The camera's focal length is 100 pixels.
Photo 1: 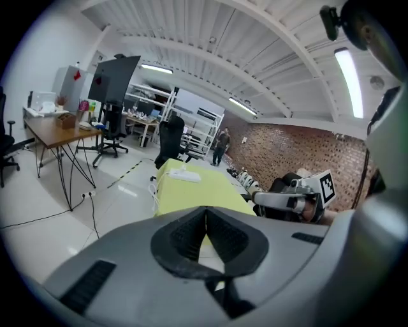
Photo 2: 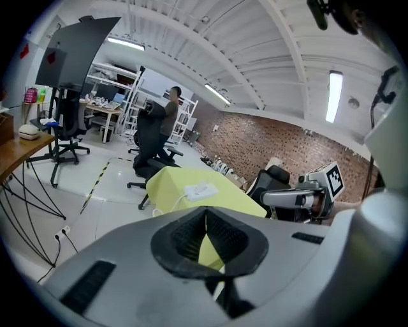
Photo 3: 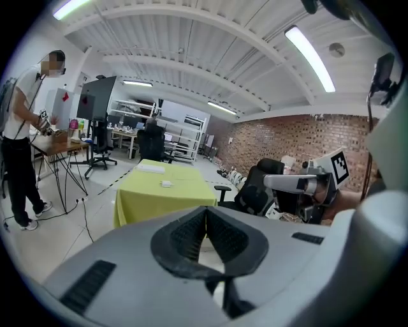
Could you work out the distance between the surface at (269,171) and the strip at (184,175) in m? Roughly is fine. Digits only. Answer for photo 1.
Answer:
2.9
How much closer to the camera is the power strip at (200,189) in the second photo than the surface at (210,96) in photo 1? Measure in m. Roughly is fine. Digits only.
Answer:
3.1
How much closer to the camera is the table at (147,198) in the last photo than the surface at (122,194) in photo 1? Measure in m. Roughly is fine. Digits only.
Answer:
0.5
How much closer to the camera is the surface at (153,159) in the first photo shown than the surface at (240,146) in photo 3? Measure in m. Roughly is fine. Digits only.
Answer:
1.6
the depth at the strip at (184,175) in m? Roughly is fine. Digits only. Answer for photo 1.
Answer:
0.6
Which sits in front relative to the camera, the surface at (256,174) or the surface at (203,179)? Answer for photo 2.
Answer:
surface at (203,179)
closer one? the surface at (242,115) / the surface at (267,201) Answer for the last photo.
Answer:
surface at (267,201)
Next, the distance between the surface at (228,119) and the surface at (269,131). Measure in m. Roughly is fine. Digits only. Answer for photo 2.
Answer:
1.9
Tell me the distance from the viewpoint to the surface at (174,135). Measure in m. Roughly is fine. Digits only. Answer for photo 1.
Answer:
1.4
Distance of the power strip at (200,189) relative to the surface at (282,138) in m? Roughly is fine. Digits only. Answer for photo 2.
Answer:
2.9
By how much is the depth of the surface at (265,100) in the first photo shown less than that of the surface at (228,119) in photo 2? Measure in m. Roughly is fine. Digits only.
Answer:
1.3
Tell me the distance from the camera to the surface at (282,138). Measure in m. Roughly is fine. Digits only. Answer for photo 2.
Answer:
2.2
